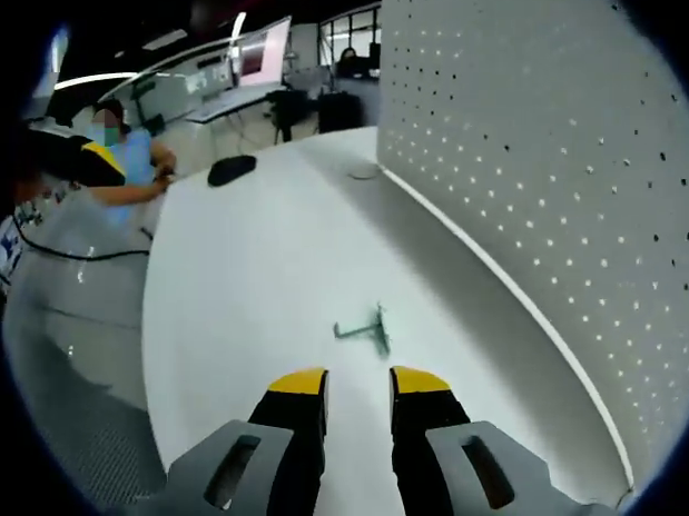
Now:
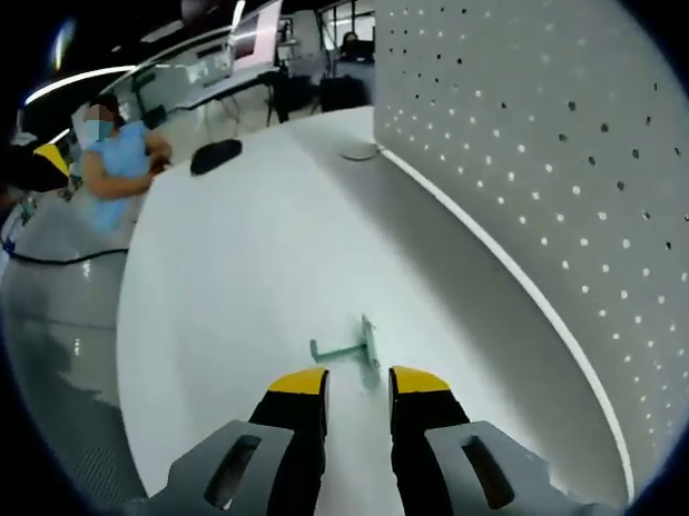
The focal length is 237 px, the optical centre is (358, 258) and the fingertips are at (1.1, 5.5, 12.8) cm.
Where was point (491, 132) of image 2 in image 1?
[484, 156]
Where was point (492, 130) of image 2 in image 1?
[481, 154]
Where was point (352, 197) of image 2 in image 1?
[359, 211]
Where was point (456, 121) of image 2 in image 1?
[452, 144]
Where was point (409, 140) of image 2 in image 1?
[407, 162]
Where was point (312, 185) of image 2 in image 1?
[325, 200]
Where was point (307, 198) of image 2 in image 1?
[322, 212]
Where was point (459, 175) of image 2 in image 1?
[449, 192]
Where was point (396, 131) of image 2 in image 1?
[397, 153]
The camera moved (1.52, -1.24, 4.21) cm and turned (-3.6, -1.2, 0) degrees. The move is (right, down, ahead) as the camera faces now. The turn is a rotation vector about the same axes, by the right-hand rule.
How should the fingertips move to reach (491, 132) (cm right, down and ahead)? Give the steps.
In image 1: (484, 156)
Lens distortion: too large to triangulate
Estimated depth ≈ 14.9 cm
Right of the camera ≈ 10.8 cm
Down from the camera ≈ -10.2 cm
From the fingertips = (right, down, depth) − fingertips = (10.8, -10.2, 14.9) − (1.1, 5.5, 12.8) = (9.7, -15.7, 2.1) cm
Would the fingertips close on that exact spot? no
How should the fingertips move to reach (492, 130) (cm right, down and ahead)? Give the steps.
In image 1: (481, 154)
Lens distortion: too large to triangulate
Estimated depth ≈ 14.6 cm
Right of the camera ≈ 10.7 cm
Down from the camera ≈ -10.3 cm
From the fingertips = (right, down, depth) − fingertips = (10.7, -10.3, 14.6) − (1.1, 5.5, 12.8) = (9.6, -15.8, 1.8) cm
Would the fingertips close on that exact spot? no
